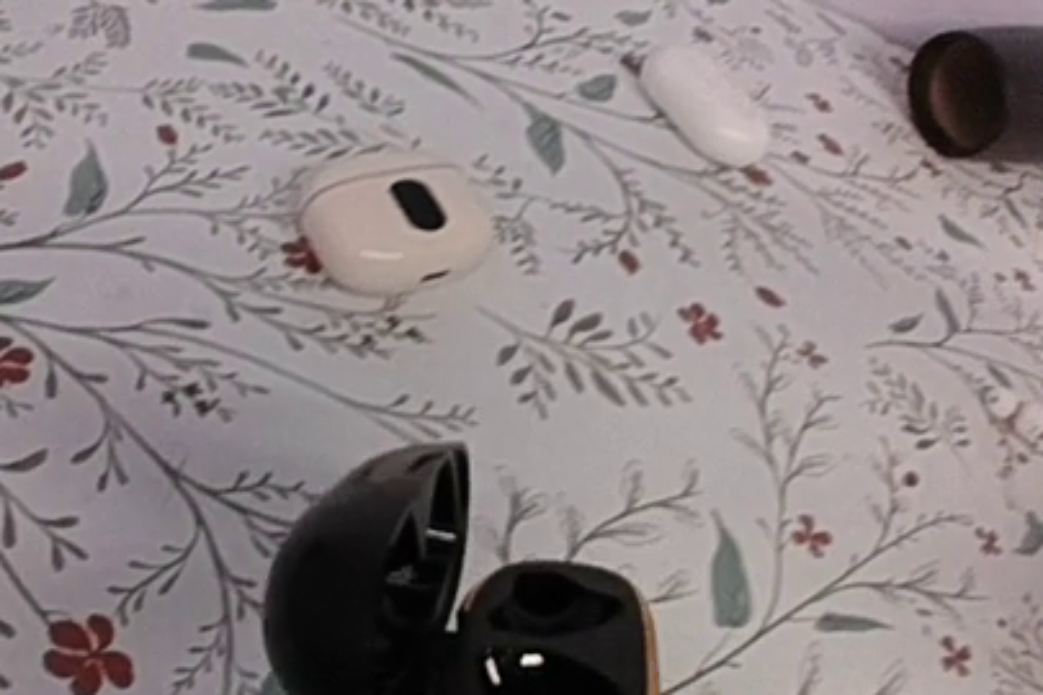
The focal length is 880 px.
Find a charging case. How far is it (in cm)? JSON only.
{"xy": [395, 220], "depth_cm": 22.9}
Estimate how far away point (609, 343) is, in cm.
26.3
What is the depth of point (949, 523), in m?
0.27
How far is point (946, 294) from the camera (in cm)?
36.2
